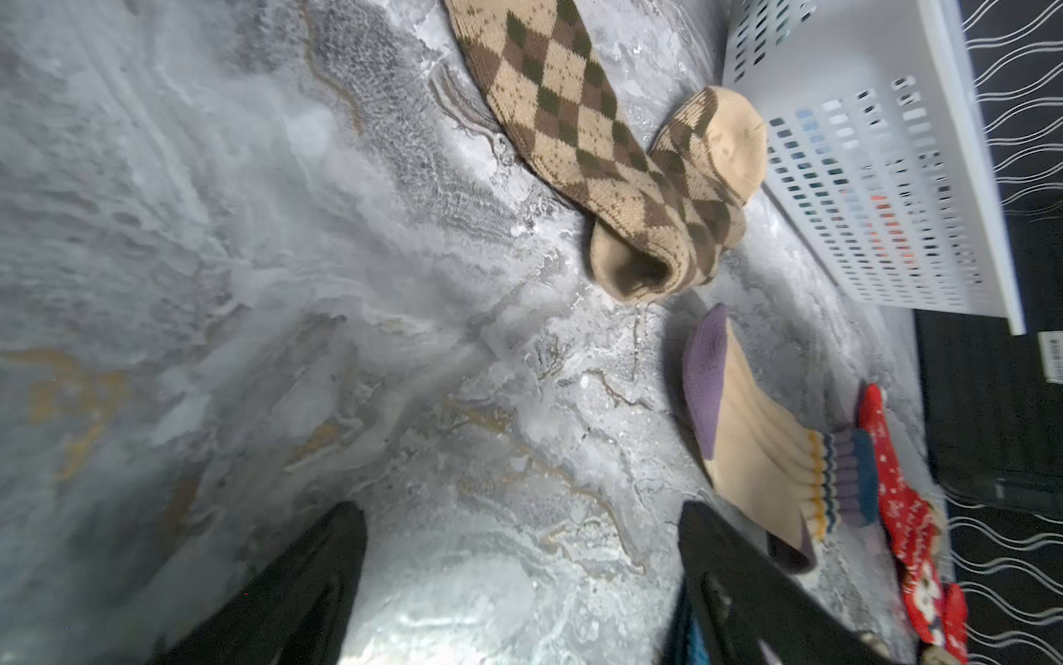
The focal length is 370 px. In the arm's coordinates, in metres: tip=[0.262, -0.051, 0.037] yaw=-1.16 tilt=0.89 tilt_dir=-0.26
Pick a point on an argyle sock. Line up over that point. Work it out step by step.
Argyle sock: pixel (574, 114)
Going straight down, the gripper lands at: (469, 501)
Error right in the picture ≈ 0.043 m
Error up in the picture ≈ 0.145 m
Picture right, in the arm's axes = (cos(yaw), sin(yaw)) = (cos(-1.16), sin(-1.16)) = (0.399, -0.917)
Picture up, in the arm's axes = (-sin(yaw), cos(yaw)) = (0.917, 0.399)
Move = error right * picture right + error up * picture up = 0.043 * (0.399, -0.917) + 0.145 * (0.917, 0.399) = (0.150, 0.018) m
New position = tip + move = (0.262, -0.051) + (0.150, 0.018) = (0.412, -0.033) m
Distance to move = sqrt(0.150^2 + 0.018^2) = 0.151 m
Lined up already (within 0.02 m)? 0.151 >= 0.02, so no
